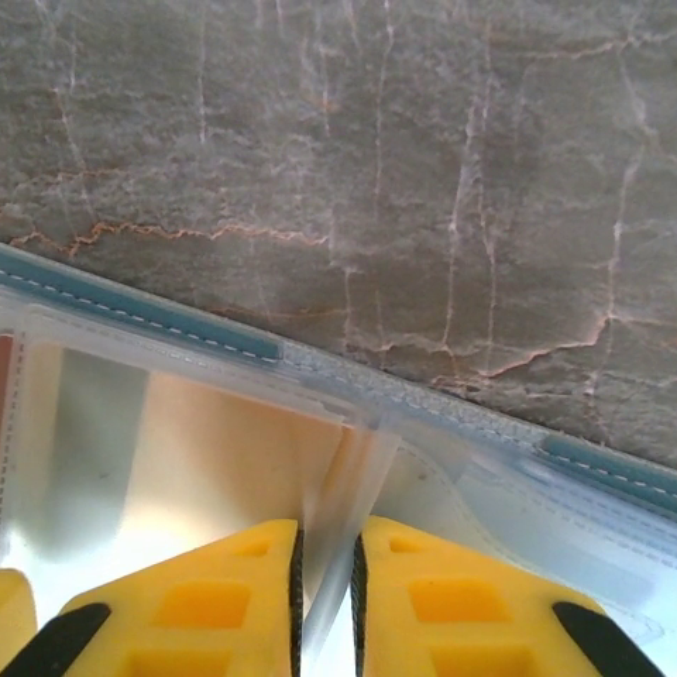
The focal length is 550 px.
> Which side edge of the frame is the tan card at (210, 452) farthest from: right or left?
right
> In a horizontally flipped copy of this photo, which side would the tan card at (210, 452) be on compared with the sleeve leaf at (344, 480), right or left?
right
